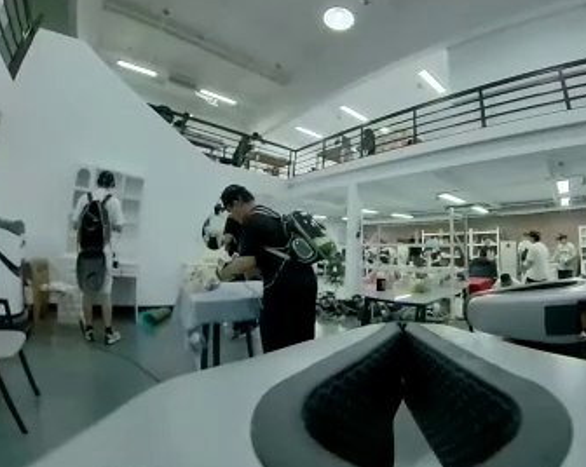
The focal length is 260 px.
Operator: The surface at <562, 53> — depth?
Robot: About 2.27 m
Operator: Camera-wise, the surface at <227, 67> or the surface at <365, 56>, which is closer?
Robot: The surface at <365, 56>
Operator: closer one? the surface at <574, 11> / the surface at <234, 114>
Robot: The surface at <574, 11>
Operator: Taking depth into account, what's the distance between the surface at <234, 114> and the surface at <562, 53>?
Robot: About 11.63 m
Operator: Estimate the distance from the camera to the surface at <417, 157>.
Robot: About 4.58 m
Operator: Find the distance between the surface at <250, 122> and the camera.
Robot: About 11.32 m
Operator: I need the actual distance from the surface at <250, 122> to the surface at <365, 56>, not the on-screen one.
Robot: About 6.45 m
